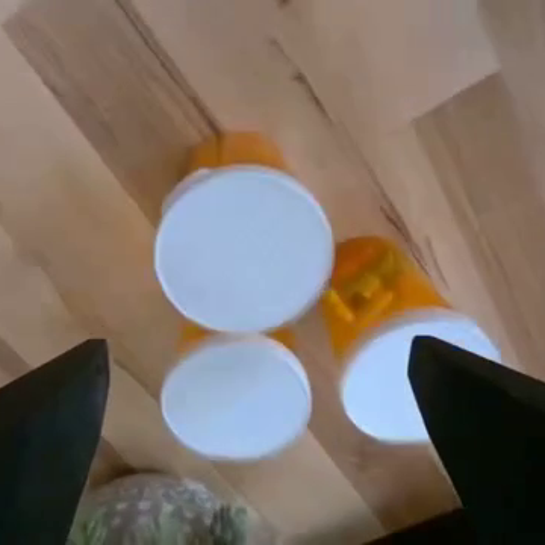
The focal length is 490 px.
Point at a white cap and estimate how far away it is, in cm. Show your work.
Position in the image: (235, 395)
Opposite edges: (161, 397), (309, 397)
Apparent size = 309 - 161 = 148 px
Actual size: about 4.4 cm
Distance from the camera = focal length * actual size / apparent size = 490 * 4.4 / 148 = 14.6 cm
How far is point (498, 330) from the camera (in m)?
0.212
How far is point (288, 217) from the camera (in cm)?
12.5
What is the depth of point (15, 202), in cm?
18.7
